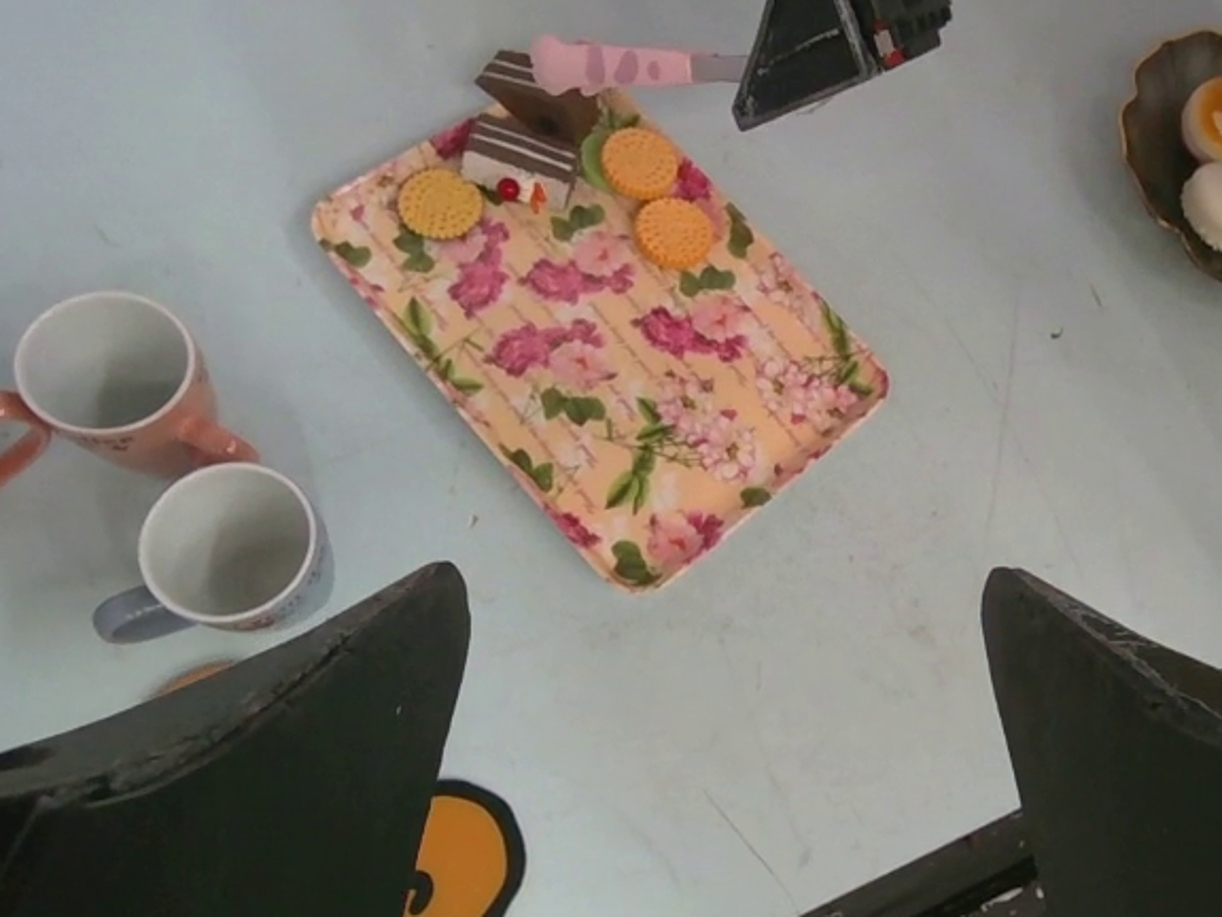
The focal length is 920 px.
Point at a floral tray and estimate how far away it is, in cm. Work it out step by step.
Pixel: (652, 385)
Edges: (448, 130), (766, 502)
Size in the image = √((766 - 448)² + (502 - 130)²) = 489 px
Actual size ≈ 29.6 cm
Depth = focal length × actual size / size in the image = 920 × 29.6 / 489 = 55.7 cm
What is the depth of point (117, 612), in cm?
37.6
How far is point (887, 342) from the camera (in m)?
0.576
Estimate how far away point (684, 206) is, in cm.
56.2
